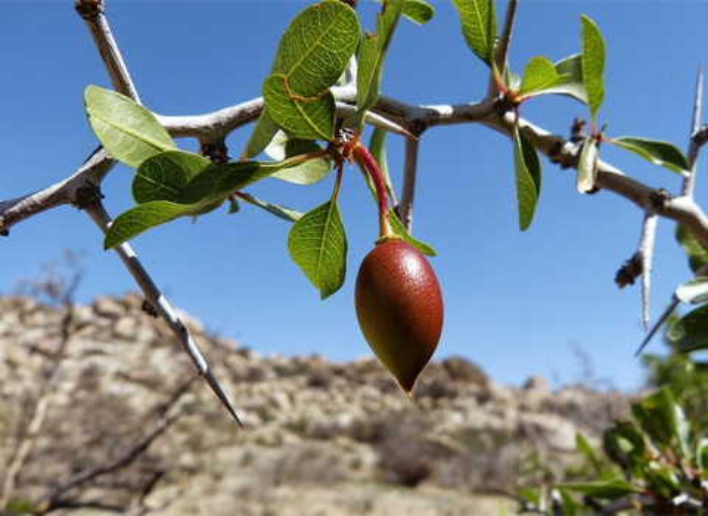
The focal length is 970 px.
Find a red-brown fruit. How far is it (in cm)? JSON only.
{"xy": [398, 308], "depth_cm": 11.4}
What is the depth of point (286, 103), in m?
0.12
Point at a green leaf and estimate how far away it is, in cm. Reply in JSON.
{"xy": [191, 198], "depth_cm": 11.3}
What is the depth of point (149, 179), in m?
0.11
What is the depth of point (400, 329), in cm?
11.4
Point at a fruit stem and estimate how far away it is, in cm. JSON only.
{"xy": [379, 189], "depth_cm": 12.7}
